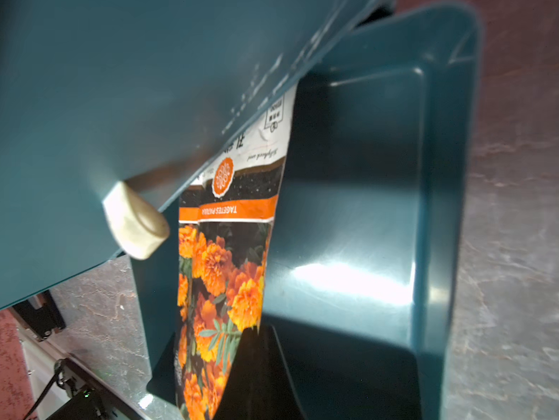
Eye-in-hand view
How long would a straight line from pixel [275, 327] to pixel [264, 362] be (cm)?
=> around 13.8 centimeters
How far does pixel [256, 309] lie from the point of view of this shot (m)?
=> around 0.091 meters
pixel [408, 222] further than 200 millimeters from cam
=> no
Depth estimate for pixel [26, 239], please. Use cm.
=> around 6.5 centimeters
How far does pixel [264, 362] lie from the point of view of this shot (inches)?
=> around 2.9 inches
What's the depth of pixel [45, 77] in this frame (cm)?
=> around 3.3 centimeters
